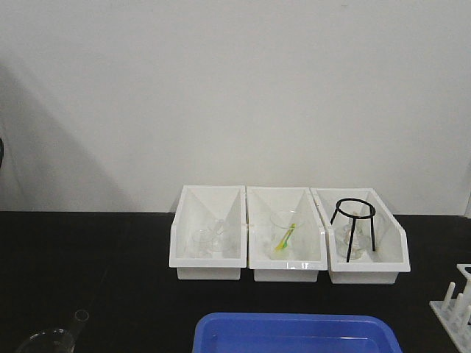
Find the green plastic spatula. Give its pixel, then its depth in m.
(284, 243), 0.822 m
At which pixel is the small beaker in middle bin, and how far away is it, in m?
(280, 220), 0.903 m
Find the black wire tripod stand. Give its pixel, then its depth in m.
(336, 210), 0.888 m
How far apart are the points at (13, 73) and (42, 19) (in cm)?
14.9
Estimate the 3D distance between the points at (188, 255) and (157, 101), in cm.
37.3
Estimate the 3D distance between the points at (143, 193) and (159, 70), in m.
0.326
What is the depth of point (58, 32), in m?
0.816
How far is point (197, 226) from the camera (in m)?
0.934
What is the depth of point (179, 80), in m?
0.853
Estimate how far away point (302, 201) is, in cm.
89.8
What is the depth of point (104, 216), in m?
0.997
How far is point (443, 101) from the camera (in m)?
0.867
